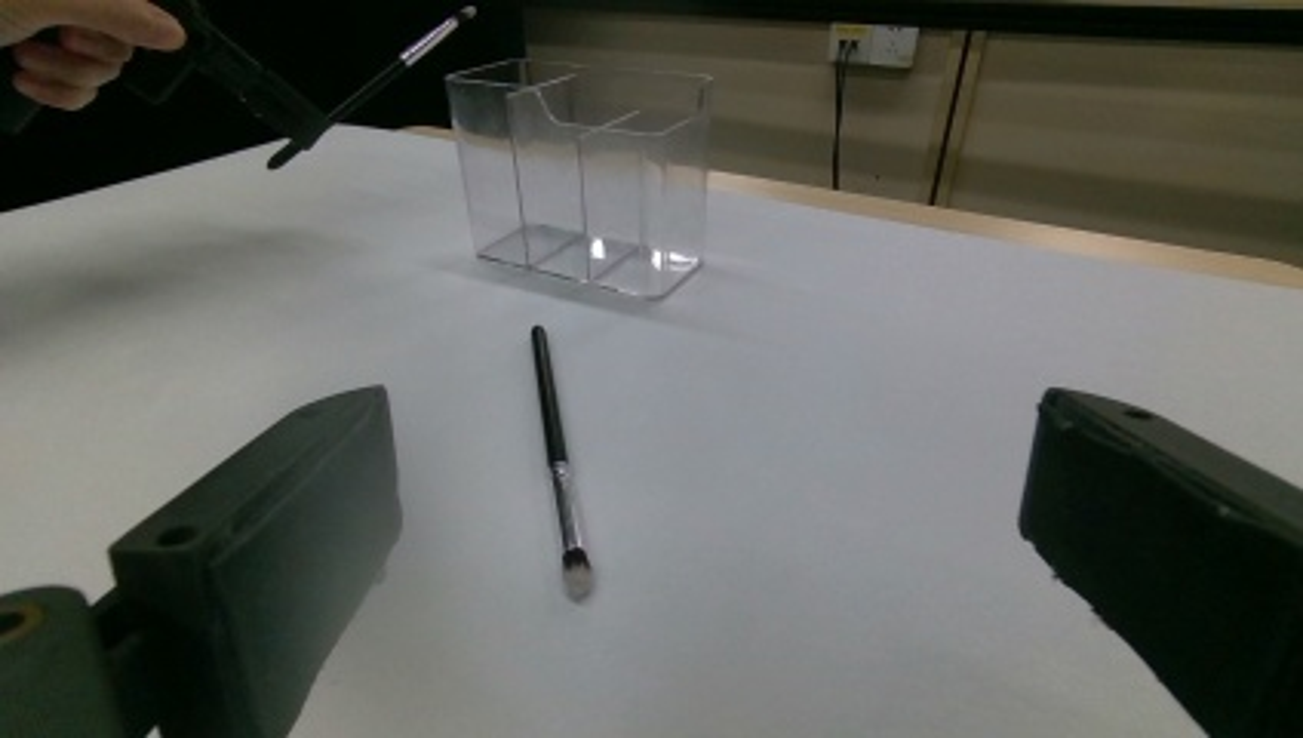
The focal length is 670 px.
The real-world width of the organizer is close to thirteen centimetres.
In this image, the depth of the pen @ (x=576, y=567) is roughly twenty centimetres.
